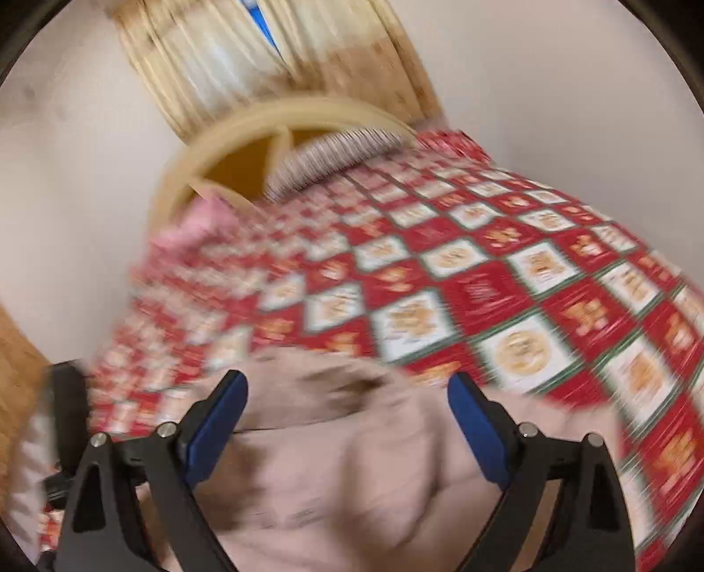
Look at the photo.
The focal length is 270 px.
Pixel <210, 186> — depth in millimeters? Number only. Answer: 1260
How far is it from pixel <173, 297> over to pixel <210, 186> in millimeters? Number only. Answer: 815
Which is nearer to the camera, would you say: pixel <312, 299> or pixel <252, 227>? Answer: pixel <312, 299>
